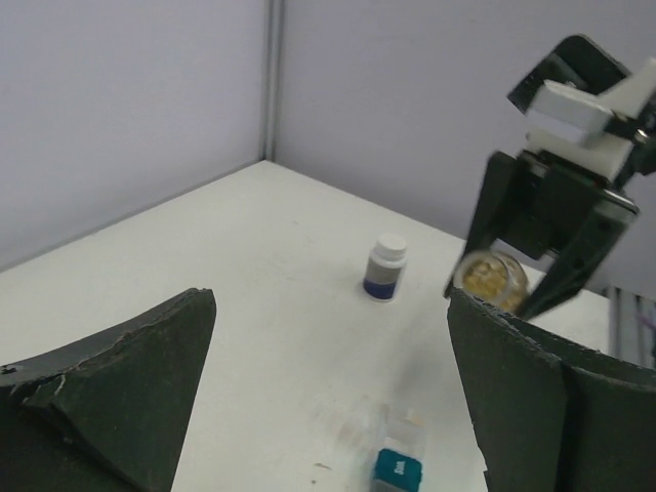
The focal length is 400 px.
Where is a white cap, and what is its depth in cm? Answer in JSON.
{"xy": [391, 245], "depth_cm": 51.5}
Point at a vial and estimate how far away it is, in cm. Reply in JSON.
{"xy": [490, 284], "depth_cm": 30.7}
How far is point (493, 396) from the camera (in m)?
0.106
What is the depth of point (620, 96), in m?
0.219
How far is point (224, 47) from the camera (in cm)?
70.5
